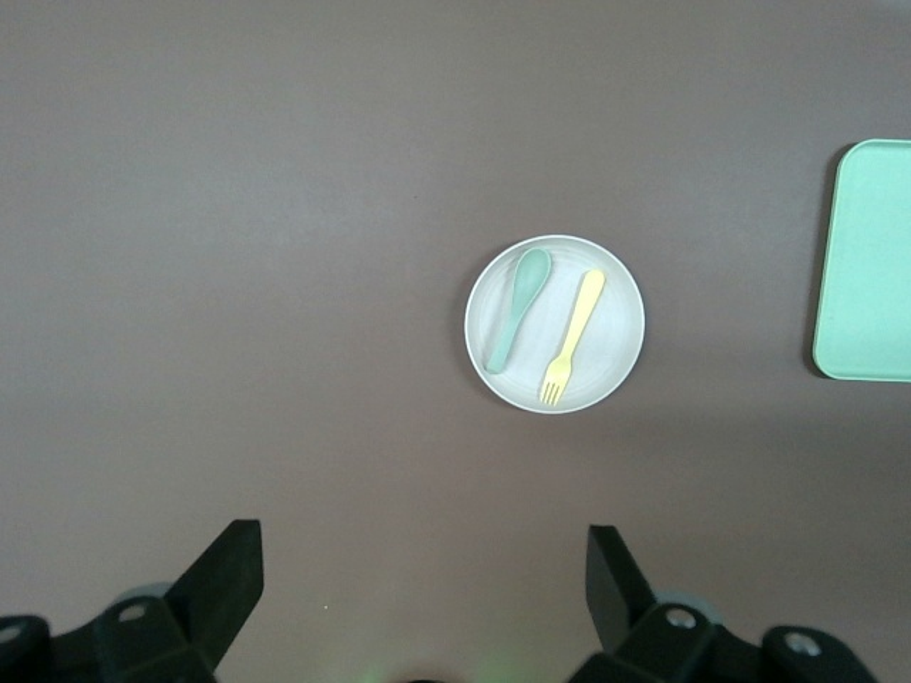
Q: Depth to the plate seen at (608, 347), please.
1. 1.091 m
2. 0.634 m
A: 2
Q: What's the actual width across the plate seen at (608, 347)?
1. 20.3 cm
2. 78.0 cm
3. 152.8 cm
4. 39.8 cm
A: 1
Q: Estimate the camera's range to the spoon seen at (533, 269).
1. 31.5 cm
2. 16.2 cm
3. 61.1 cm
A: 3
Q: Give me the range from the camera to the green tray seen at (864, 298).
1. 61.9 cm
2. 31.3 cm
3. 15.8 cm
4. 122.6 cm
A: 1
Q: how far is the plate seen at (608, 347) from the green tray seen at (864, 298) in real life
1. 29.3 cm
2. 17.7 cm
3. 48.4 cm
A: 1
